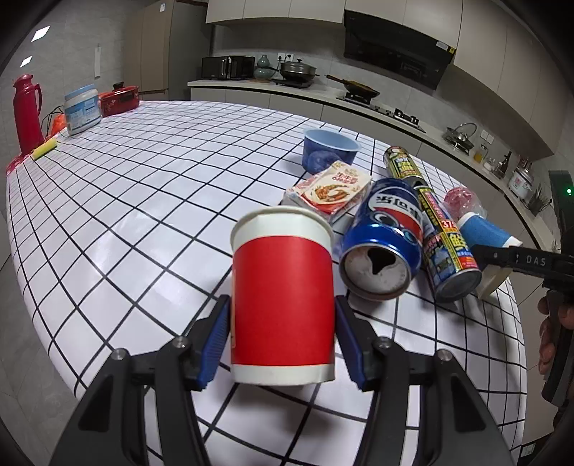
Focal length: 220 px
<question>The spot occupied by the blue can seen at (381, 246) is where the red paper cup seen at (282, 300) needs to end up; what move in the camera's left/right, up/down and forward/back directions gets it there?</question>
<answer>right: 61 millimetres, up: 22 millimetres, forward: 34 millimetres</answer>
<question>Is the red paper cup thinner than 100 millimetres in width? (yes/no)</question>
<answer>yes</answer>
